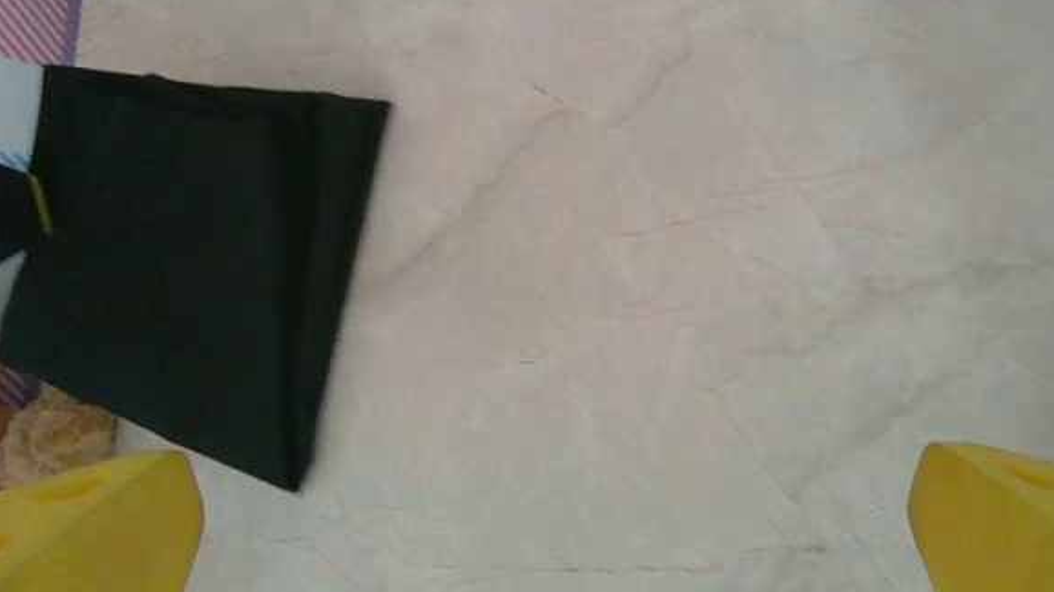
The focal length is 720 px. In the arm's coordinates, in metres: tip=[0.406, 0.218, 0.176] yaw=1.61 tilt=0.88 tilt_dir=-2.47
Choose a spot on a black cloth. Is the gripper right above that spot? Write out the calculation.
Black cloth: at (181, 299)
Spot straight below the gripper: (853, 414)
Error right in the picture ≈ -0.348 m
Error up in the picture ≈ 0.057 m
Picture right, in the arm's axes = (cos(yaw), sin(yaw)) = (cos(1.61), sin(1.61)) = (-0.039, 0.999)
Picture up, in the arm's axes = (-sin(yaw), cos(yaw)) = (-0.999, -0.039)
Move = error right × picture right + error up × picture up = -0.348 × (-0.039, 0.999) + 0.057 × (-0.999, -0.039) = (-0.043, -0.350) m
Goal = tip + move = (0.406, 0.218) + (-0.043, -0.350) = (0.363, -0.132) m
Distance to move = √((-0.043)² + (-0.350)²) = 0.353 m
Lined up (within 0.02 m)? 0.353 ≥ 0.02, so no
